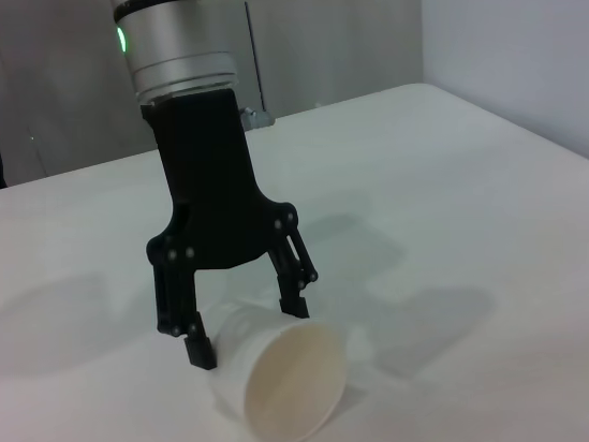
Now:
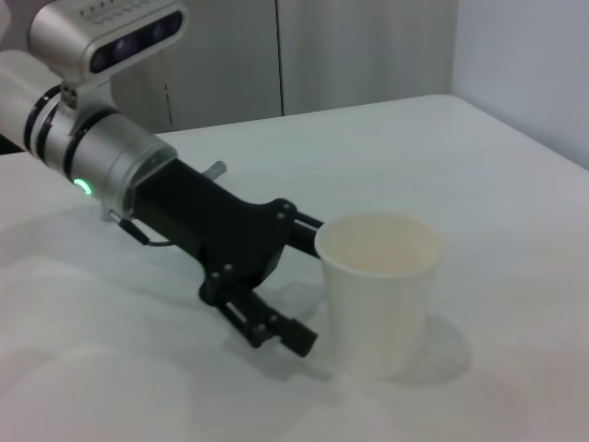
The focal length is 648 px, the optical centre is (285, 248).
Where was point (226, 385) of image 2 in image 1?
hidden
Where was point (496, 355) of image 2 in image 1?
[491, 341]
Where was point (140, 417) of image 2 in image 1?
out of view
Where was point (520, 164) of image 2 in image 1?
[498, 147]
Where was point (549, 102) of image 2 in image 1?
[520, 82]
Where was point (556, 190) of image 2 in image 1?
[535, 169]
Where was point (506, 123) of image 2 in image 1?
[481, 106]
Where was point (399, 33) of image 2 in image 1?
[367, 26]
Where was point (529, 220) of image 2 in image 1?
[511, 202]
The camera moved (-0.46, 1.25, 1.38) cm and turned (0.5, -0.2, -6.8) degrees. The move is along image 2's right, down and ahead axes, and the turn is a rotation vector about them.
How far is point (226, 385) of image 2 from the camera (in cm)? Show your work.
In image 1: hidden, so can't triangulate
Depth ≈ 39.1 cm
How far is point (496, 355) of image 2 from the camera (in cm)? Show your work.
In image 1: (491, 341)
Lens distortion: small
Corrected for the turn = (491, 341) rotated by (-0.5, 0.2, 6.8) degrees = (481, 371)
Disparity in y = 371 − 355 = 16 px
Pixels from centre = 371 − 248 = 123 px
Depth = (focal length × move down − pixels from centre × move ahead) / disparity = (648 × 1.25 − 123 × 1.38) / 16 = (810 − 169.74) / 16 = 640.26 / 16 = 40.0 cm
